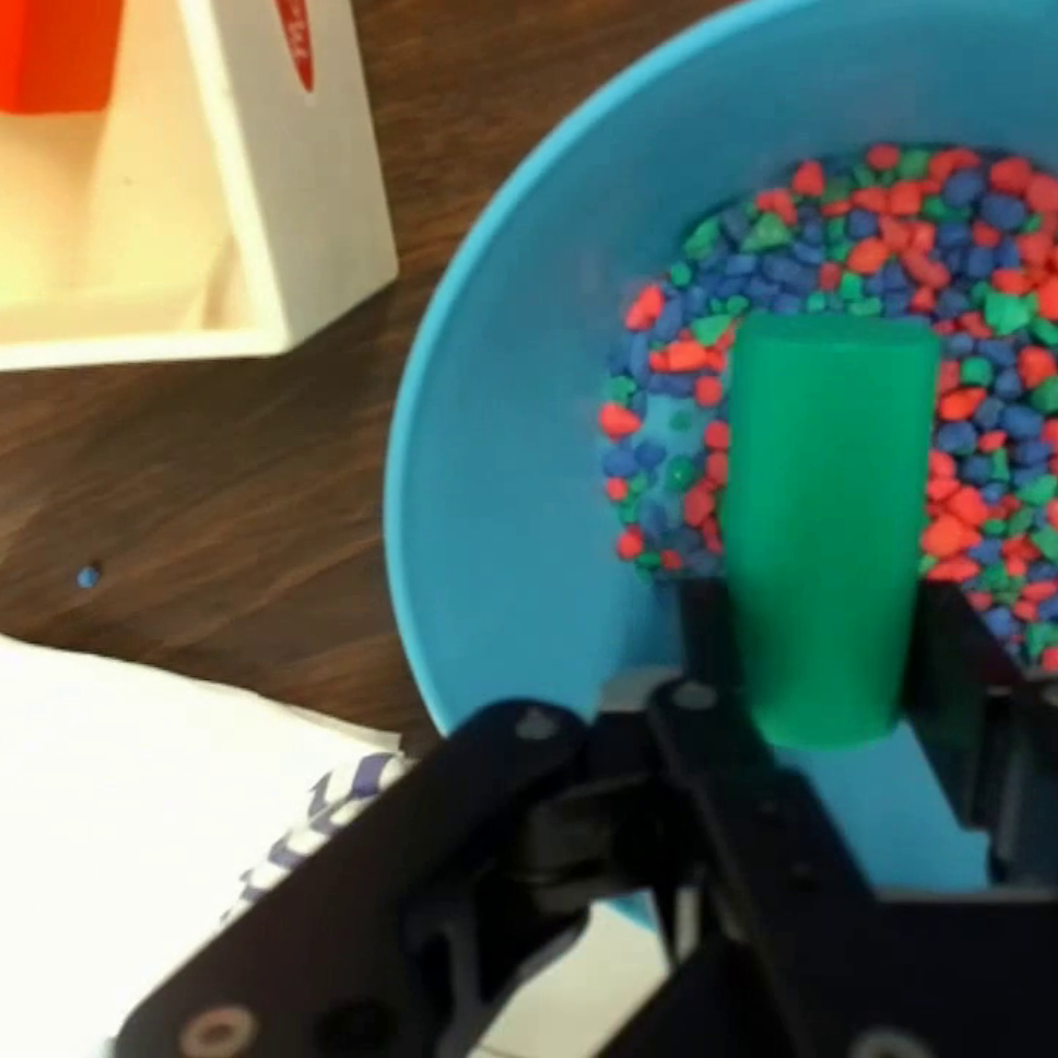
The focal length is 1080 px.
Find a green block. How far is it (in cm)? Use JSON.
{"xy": [829, 515], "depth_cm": 14.9}
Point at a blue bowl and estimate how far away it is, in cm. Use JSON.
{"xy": [494, 485], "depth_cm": 19.5}
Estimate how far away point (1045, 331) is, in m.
0.203
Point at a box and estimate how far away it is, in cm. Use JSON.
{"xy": [300, 191], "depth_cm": 17.4}
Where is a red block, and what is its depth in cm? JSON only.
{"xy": [15, 46], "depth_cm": 18.2}
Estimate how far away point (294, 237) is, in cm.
17.0
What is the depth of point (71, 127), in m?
0.216
